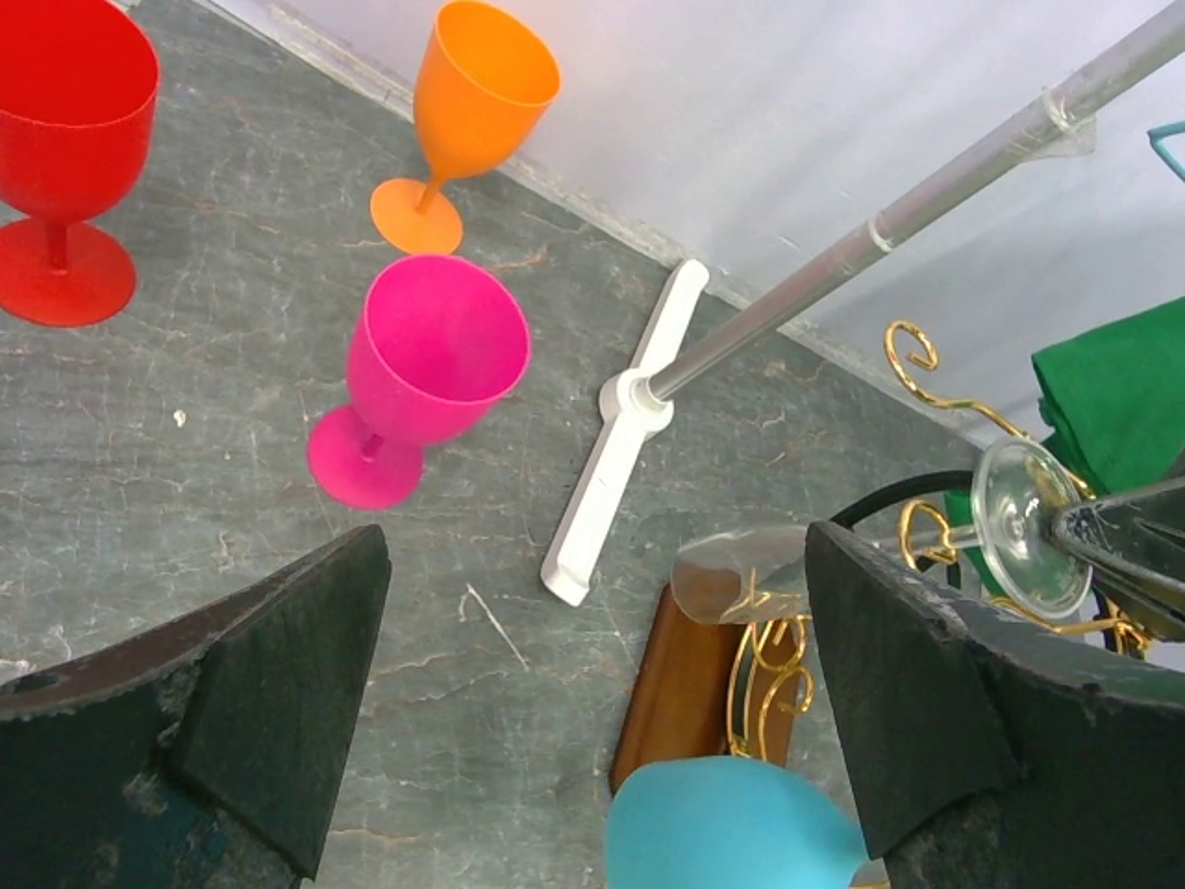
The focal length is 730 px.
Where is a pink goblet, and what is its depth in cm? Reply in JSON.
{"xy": [441, 338], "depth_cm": 40.8}
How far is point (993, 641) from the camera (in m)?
0.085
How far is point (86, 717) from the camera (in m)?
0.064
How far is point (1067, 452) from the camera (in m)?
0.556
